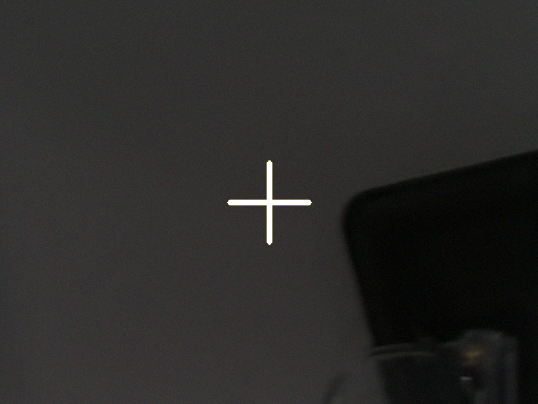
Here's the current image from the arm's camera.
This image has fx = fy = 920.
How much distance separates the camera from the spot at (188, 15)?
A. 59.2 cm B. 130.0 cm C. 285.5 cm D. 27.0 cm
D
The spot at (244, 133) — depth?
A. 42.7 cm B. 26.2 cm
B
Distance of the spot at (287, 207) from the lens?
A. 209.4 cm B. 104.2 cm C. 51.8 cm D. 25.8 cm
D
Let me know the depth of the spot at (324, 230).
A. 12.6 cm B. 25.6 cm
B
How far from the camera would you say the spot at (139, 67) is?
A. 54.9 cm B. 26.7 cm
B
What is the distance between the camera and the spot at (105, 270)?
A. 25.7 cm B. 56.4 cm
A
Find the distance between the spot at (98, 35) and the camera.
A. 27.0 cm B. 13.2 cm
A
